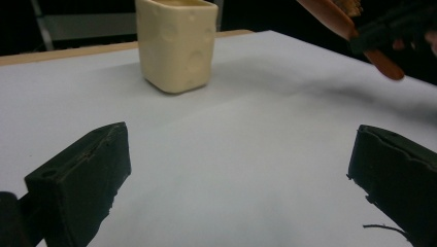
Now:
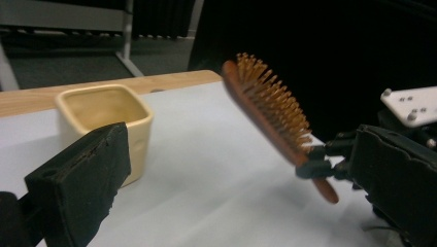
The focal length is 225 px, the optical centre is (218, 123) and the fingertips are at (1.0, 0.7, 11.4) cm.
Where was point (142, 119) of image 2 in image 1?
[207, 6]
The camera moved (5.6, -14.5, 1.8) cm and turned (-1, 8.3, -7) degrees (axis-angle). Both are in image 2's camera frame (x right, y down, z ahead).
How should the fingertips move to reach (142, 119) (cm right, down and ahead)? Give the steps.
Same point in image 1: (207, 6)
Lens distortion: small
With the camera's turn undone = (207, 6) rotated by (1, -8.3, 7) degrees = (189, -3)
Parallax in y = -3 - 119 = -122 px
Pixels from centre = -3 - 123 = -126 px
Depth = (focal length × move down - pixels from centre × move ahead) / parallax = (225 × (-14.5) - (-126) × 1.8) / (-122) = (-3262.5 - (-226.8)) / (-122) = -3035.7 / (-122) = 24.9 cm
Right of the camera = (x - centre x) × depth / focal length = (142 - 218) × 24.9 / 225 = -8.4 cm
Down from the camera = (y - centre y) × depth / focal length = (119 - 123) × 24.9 / 225 = -0.4 cm
Offset = (right, down, depth) - fingertips = (-8.4, -0.4, 24.9) - (1.0, 0.7, 11.4) = (-9.4, -1.1, 13.5) cm
If I closed now, would that point be between the fingertips? no
